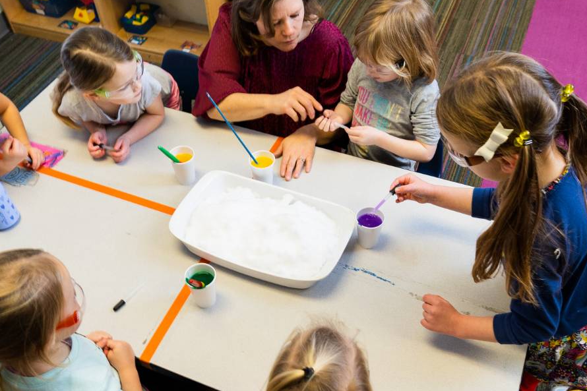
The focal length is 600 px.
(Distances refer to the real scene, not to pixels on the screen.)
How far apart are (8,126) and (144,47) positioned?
1.82 m

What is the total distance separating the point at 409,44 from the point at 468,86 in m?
0.47

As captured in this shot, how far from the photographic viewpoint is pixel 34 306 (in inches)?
43.8

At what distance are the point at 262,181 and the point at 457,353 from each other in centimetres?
76

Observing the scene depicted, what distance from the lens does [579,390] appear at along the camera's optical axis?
5.41ft

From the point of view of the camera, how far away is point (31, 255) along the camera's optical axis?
3.93 ft

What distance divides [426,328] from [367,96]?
32.7 inches

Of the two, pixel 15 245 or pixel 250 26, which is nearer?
pixel 15 245

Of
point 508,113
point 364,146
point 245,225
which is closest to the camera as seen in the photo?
point 508,113

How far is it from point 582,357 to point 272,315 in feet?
2.80

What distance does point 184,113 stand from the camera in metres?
2.12

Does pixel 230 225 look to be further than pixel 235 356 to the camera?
Yes

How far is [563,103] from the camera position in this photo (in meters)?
1.33

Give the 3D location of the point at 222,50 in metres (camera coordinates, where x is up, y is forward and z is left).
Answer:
(0.47, 2.06, 0.24)

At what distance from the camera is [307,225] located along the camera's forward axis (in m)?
1.65

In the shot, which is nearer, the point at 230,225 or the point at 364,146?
the point at 230,225

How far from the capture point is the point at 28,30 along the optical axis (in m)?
3.94

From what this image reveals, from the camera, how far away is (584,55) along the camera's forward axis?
3.60 metres

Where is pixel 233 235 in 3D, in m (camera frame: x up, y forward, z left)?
(-0.12, 1.64, 0.17)

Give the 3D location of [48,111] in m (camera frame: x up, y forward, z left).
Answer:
(0.29, 2.16, 0.87)

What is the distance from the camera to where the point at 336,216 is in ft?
5.46

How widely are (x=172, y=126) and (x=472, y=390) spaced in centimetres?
130

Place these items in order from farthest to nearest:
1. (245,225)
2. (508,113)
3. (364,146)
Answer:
(364,146) > (245,225) > (508,113)
